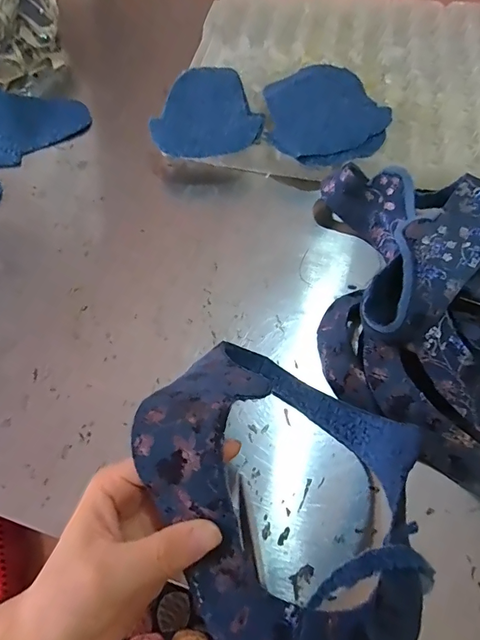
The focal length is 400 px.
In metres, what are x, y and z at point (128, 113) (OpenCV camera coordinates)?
(-0.178, -0.330, 0.633)

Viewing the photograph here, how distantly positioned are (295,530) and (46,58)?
2.278 feet

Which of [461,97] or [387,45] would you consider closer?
[461,97]

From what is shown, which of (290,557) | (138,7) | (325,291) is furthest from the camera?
(138,7)

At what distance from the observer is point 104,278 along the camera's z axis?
0.43m

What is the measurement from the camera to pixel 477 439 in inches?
12.32

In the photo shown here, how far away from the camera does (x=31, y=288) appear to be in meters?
0.42

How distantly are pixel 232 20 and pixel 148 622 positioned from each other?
79.8 centimetres

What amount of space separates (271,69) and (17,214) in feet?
1.31

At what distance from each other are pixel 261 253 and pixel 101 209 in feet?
0.65

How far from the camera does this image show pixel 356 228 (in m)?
0.44

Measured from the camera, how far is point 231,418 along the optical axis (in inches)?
13.77

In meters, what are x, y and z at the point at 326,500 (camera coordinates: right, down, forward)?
(0.069, 0.144, 0.322)

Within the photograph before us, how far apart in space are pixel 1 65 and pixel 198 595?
0.67 meters

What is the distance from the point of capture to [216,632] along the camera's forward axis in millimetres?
184

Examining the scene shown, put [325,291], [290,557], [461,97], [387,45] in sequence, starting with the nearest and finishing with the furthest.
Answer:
[290,557] → [325,291] → [461,97] → [387,45]

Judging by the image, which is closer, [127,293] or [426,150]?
[127,293]

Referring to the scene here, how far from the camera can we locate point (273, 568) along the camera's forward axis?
0.30m

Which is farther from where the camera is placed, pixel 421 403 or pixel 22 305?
pixel 22 305

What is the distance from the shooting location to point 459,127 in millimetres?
493

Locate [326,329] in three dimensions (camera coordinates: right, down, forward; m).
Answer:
(0.082, 0.009, 0.380)

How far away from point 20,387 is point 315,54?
587 mm

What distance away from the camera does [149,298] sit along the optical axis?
0.41m
